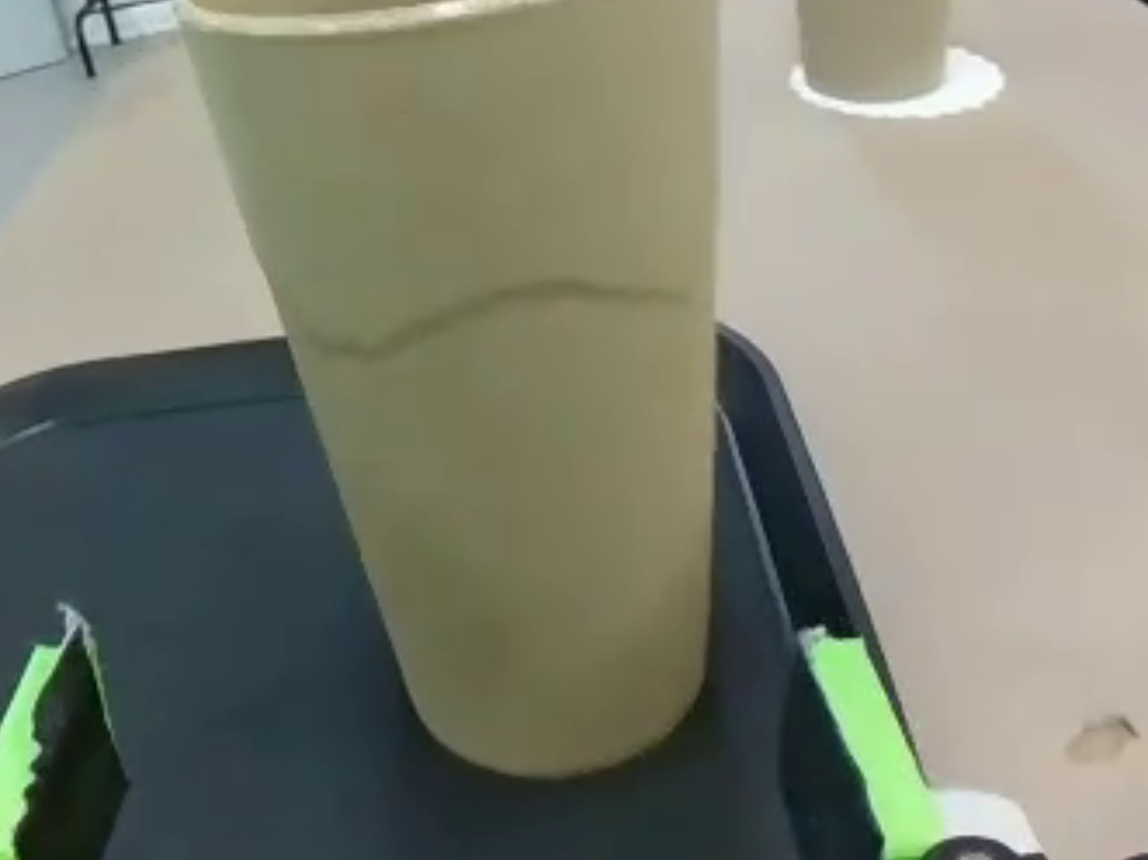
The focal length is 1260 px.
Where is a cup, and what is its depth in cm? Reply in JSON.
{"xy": [459, 84], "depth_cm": 15.9}
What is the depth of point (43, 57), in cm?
383.9
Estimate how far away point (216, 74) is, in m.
0.176
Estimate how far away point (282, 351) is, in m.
0.381
